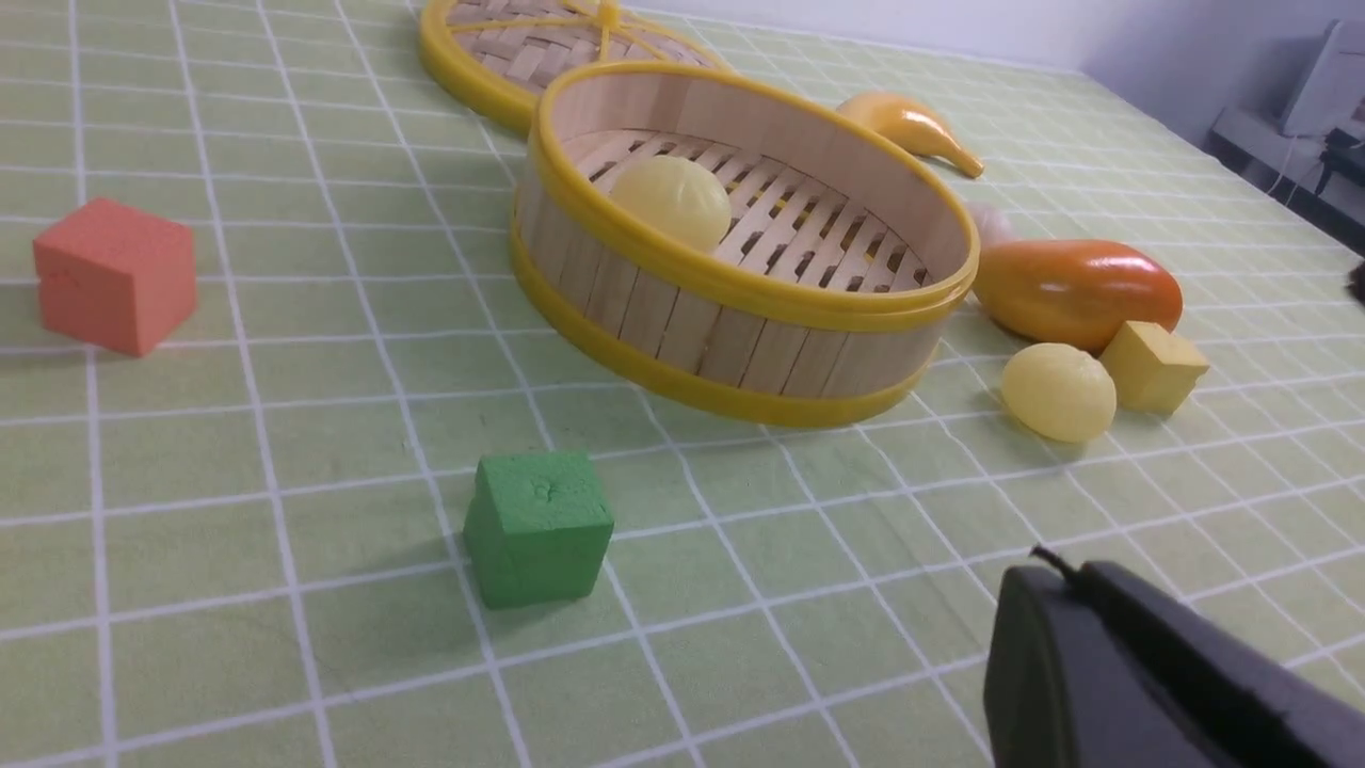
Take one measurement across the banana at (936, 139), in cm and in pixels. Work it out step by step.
Physical size: about 10.6 cm
Edge pixels: (857, 95), (983, 166)
Size in pixels = sqrt((983 - 857)^2 + (166 - 95)^2) = 145 px
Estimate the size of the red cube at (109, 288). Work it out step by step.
Physical size: about 4.7 cm
Edge pixels: (91, 342), (136, 209)
Size in pixels = sqrt((136 - 91)^2 + (342 - 209)^2) = 140 px
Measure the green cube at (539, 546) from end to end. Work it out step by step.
Physical size: about 4.5 cm
Edge pixels: (533, 454), (543, 601)
Size in pixels = sqrt((543 - 533)^2 + (601 - 454)^2) = 147 px
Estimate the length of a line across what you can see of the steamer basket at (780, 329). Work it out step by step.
Physical size: about 19.1 cm
Edge pixels: (524, 172), (944, 322)
Size in pixels = sqrt((944 - 524)^2 + (322 - 172)^2) = 446 px
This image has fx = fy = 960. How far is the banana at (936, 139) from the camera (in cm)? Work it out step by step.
Depth = focal length * physical size / size in pixels = 960 * 10.6 / 145 = 70.2 cm
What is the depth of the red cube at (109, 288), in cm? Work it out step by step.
Depth = focal length * physical size / size in pixels = 960 * 4.7 / 140 = 32.2 cm
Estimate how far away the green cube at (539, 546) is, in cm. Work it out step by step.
Depth = focal length * physical size / size in pixels = 960 * 4.5 / 147 = 29.4 cm
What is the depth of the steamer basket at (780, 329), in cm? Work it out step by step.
Depth = focal length * physical size / size in pixels = 960 * 19.1 / 446 = 41.1 cm
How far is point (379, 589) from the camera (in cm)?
28.4
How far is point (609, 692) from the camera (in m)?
0.279
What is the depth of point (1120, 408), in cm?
50.1
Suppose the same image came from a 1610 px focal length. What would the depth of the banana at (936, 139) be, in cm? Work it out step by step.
Depth = focal length * physical size / size in pixels = 1610 * 10.6 / 145 = 117.7 cm
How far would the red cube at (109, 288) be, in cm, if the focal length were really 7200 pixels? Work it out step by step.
Depth = focal length * physical size / size in pixels = 7200 * 4.7 / 140 = 241.7 cm
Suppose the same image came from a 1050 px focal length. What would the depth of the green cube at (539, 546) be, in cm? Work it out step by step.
Depth = focal length * physical size / size in pixels = 1050 * 4.5 / 147 = 32.1 cm
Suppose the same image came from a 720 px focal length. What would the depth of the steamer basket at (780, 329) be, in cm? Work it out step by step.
Depth = focal length * physical size / size in pixels = 720 * 19.1 / 446 = 30.8 cm
